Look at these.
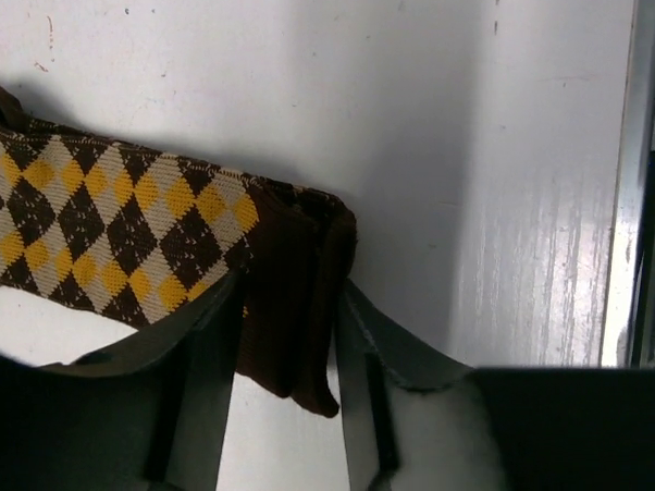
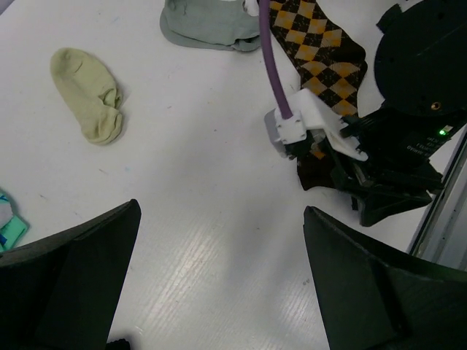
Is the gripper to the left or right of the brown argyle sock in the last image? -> Left.
